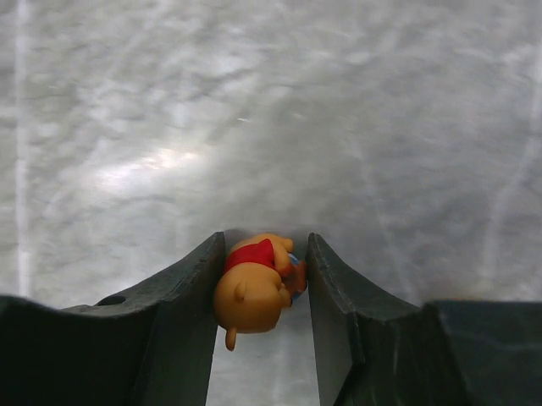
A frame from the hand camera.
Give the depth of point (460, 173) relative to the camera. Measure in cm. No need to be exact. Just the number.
15
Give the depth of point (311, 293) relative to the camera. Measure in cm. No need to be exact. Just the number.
11
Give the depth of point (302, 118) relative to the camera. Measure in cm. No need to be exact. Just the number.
15
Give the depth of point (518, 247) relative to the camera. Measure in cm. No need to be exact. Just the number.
15
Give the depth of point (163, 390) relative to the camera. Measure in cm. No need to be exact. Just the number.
7
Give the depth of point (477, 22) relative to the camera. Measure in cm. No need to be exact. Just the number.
14
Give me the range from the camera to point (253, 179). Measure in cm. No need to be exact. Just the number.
15
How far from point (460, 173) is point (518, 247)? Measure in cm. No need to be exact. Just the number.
4
